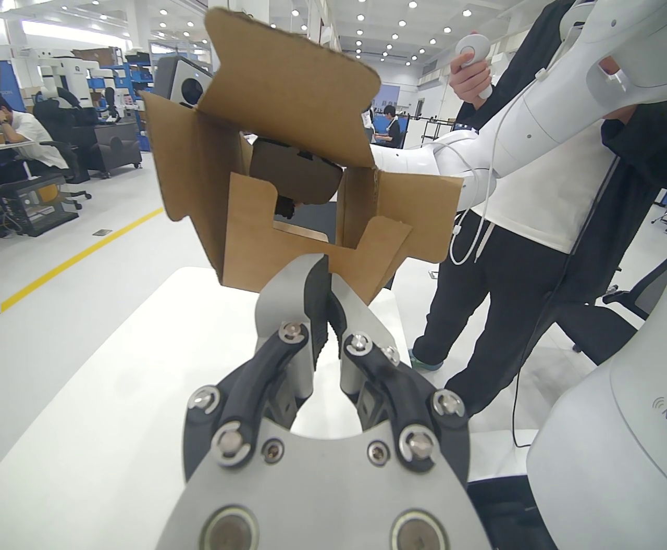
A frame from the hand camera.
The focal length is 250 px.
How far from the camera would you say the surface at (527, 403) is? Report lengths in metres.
1.15
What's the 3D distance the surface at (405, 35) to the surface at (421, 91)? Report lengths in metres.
1.43
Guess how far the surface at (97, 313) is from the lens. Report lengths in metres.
1.37
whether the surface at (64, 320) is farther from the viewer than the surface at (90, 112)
No
